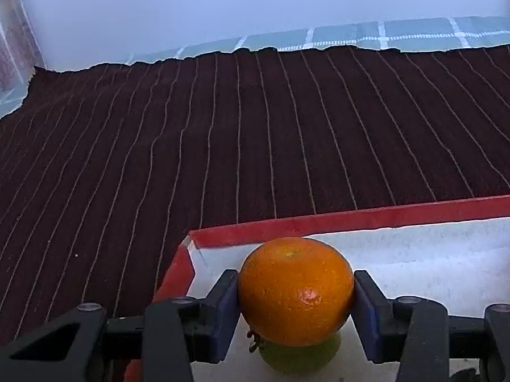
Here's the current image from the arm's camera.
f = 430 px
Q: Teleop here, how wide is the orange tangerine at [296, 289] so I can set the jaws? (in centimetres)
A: Roughly 3.7 centimetres.
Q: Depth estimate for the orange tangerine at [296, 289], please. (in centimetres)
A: Roughly 12.8 centimetres.
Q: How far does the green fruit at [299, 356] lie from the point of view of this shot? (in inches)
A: Roughly 7.2 inches.
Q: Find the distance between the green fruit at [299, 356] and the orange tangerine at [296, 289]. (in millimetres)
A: Roughly 72 millimetres.
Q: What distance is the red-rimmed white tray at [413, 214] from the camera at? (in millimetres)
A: Roughly 198 millimetres.
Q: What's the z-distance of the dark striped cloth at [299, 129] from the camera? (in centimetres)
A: Roughly 33.3 centimetres.
